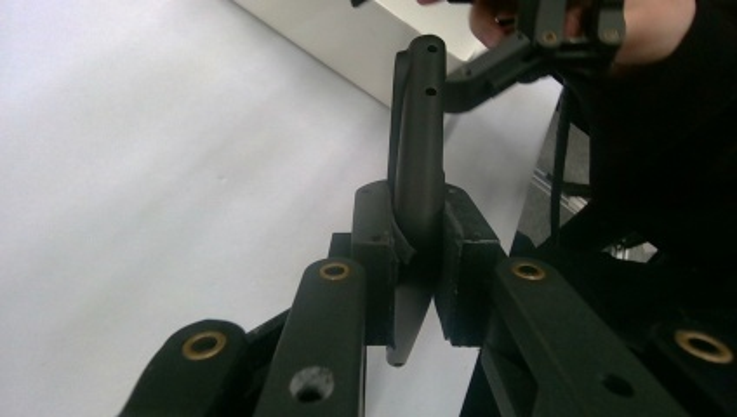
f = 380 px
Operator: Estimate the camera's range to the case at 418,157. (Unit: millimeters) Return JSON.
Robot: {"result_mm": 96}
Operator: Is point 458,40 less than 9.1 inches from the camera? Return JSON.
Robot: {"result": false}
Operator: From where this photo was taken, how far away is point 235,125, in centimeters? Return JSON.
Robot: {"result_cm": 31.2}
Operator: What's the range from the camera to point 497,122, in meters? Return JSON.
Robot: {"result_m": 0.434}
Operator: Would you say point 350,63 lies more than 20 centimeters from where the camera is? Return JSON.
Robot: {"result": true}
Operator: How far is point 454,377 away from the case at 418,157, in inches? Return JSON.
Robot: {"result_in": 9.7}
